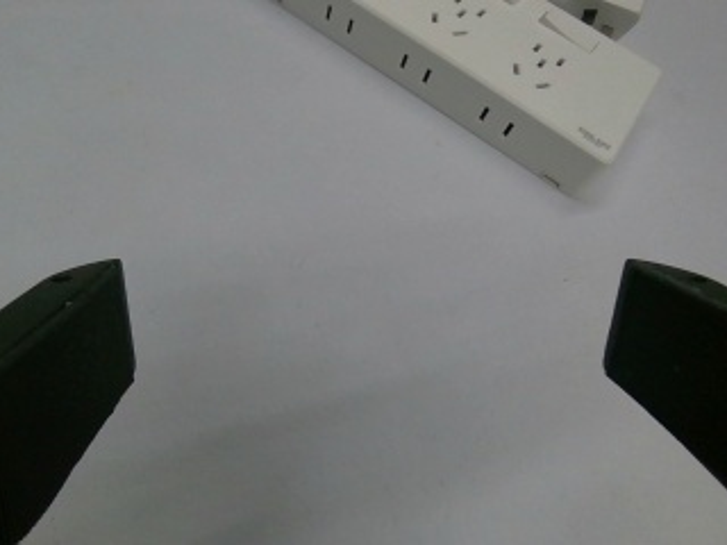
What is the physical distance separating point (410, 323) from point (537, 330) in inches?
1.96

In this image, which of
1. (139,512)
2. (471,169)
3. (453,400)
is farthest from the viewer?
(471,169)

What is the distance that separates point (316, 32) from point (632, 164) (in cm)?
16.7

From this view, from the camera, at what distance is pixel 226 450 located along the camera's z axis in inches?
5.59

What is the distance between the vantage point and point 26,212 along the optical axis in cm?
16.1

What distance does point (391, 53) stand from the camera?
0.746 feet

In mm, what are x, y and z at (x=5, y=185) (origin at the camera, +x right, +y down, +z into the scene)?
(-125, -30, 164)

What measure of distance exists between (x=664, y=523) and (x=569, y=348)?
6.2 centimetres

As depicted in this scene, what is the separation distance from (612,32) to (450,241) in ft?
0.571

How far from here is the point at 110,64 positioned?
0.200m

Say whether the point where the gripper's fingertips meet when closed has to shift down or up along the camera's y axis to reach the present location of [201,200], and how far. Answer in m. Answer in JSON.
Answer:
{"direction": "up", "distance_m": 0.029}

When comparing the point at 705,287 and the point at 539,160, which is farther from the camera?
the point at 539,160

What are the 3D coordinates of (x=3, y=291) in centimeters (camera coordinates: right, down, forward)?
(-11.3, 0.6, 14.7)

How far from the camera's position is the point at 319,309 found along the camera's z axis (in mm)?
170

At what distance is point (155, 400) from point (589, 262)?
0.174 m

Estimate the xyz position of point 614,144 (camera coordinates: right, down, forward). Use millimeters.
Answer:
(105, -54, 212)

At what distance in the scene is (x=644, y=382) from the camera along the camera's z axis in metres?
0.089

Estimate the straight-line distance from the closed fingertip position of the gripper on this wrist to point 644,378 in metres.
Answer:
0.054

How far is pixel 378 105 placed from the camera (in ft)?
0.740

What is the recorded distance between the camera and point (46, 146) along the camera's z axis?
0.174m

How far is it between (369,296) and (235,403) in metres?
0.059

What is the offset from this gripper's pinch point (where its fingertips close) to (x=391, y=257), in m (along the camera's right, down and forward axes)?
(0.007, -0.008, 0.075)

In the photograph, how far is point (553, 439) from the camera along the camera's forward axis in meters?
0.168

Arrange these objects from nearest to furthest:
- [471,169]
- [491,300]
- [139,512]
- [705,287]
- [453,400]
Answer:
[705,287], [139,512], [453,400], [491,300], [471,169]

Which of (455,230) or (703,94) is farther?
(703,94)

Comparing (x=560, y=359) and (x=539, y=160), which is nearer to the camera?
(x=560, y=359)

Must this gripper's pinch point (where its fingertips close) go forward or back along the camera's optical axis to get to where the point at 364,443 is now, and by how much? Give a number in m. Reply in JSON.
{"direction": "forward", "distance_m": 0.041}
